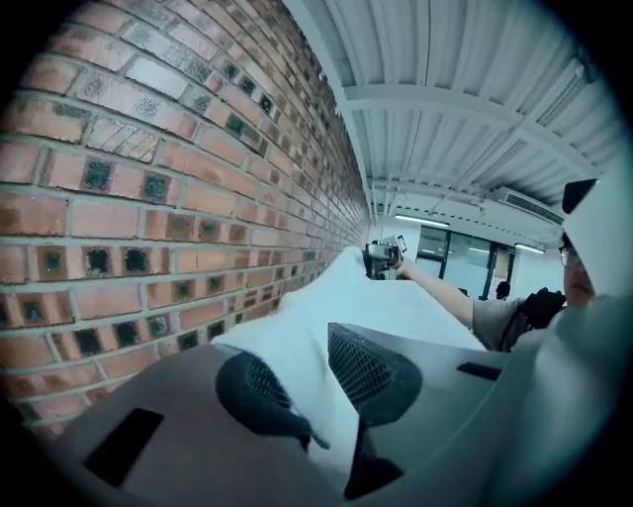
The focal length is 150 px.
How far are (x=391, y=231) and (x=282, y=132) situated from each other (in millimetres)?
3948

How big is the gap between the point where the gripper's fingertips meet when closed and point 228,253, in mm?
302

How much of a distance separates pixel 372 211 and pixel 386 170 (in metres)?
1.556

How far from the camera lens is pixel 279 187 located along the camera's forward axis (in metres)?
0.436

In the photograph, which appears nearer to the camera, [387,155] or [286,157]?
[286,157]

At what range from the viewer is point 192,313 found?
25.1 cm

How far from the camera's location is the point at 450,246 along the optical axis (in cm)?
332.3

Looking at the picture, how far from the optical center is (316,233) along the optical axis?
2.480 ft

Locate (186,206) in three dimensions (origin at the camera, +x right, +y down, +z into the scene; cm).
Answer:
(-23.0, -8.2, 21.5)

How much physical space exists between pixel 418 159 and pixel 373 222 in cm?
232.9

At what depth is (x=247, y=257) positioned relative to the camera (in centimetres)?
37.9

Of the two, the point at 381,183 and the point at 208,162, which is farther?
the point at 381,183

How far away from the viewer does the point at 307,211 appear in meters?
0.628

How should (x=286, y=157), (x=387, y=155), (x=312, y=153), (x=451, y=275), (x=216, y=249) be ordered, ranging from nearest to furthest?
(x=216, y=249)
(x=286, y=157)
(x=312, y=153)
(x=387, y=155)
(x=451, y=275)

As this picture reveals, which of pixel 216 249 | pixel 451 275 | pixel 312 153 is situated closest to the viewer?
pixel 216 249

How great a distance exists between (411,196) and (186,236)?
359.9 cm

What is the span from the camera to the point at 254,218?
0.376m

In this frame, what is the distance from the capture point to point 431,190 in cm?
188.9

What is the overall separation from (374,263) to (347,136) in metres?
1.037

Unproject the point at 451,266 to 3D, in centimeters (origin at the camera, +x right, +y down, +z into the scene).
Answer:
(382.4, 41.8, 331.3)

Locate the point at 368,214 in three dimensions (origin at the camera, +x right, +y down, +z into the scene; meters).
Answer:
(1.150, -0.803, 3.041)

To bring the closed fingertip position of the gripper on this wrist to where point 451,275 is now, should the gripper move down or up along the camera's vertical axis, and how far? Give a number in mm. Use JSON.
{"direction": "down", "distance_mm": 616}

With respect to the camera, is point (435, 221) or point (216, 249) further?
point (435, 221)

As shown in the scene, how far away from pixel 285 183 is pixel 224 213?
23.9 cm

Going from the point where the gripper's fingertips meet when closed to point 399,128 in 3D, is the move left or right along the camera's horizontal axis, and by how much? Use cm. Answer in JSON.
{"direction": "right", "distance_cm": 85.4}

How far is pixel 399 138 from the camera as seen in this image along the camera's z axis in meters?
1.286

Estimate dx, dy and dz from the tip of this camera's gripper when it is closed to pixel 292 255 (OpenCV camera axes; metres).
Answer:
(-0.096, -0.037, 0.476)
